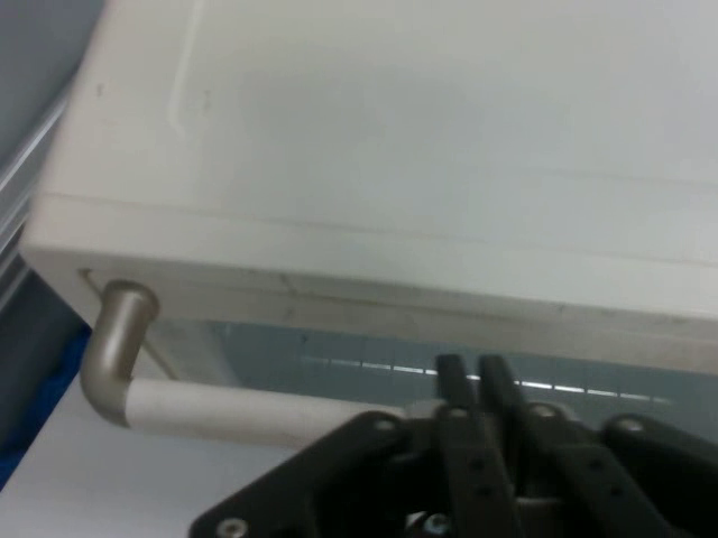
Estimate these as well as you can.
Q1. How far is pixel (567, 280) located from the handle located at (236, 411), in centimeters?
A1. 12.4 cm

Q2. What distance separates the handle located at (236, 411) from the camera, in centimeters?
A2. 23.3 cm

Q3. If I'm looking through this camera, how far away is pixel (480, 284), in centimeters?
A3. 23.8 cm

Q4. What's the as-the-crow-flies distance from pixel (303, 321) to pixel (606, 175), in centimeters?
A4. 12.8 cm

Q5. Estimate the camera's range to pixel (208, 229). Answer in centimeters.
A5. 24.5 cm

